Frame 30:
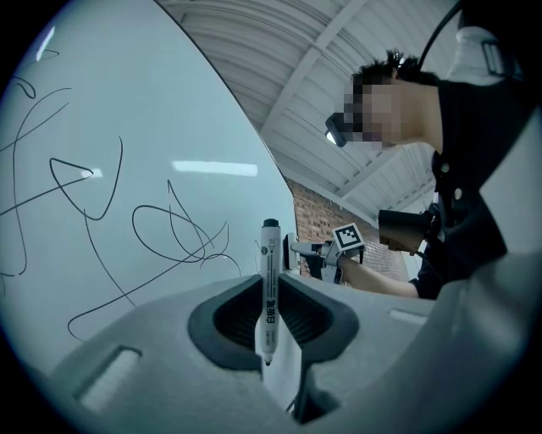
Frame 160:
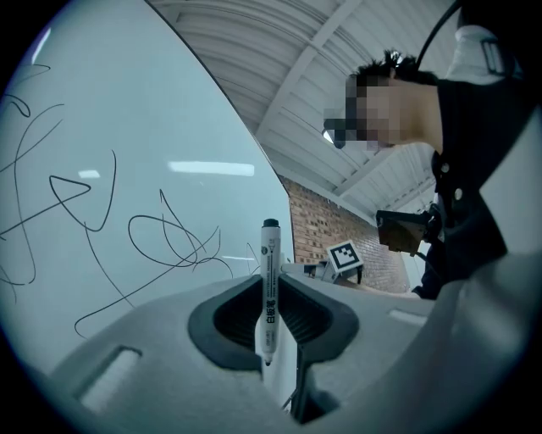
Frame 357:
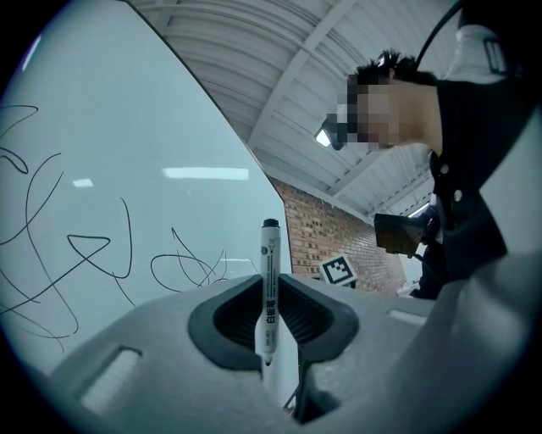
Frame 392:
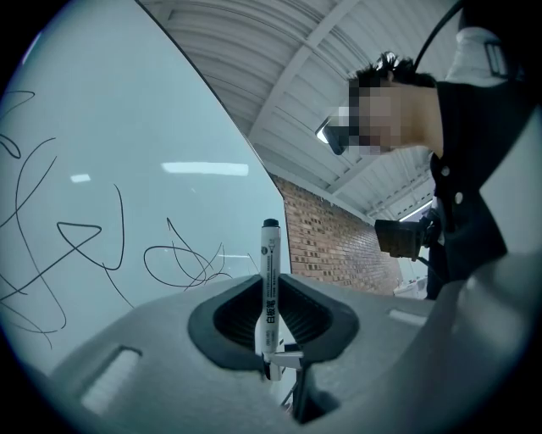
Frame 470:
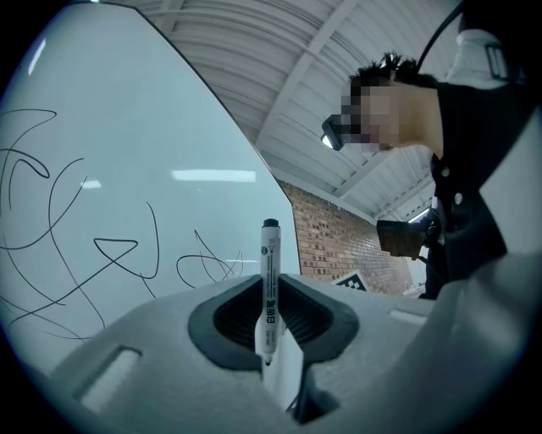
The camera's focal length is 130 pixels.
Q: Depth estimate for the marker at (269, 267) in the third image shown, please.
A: roughly 10.2 cm
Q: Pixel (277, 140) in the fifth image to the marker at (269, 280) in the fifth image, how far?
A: roughly 164.2 cm
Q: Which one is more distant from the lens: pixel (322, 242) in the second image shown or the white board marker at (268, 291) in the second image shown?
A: pixel (322, 242) in the second image shown
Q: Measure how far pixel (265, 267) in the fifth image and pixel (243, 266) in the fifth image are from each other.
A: roughly 13.8 cm
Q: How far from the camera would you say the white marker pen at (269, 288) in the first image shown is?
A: roughly 9.9 cm
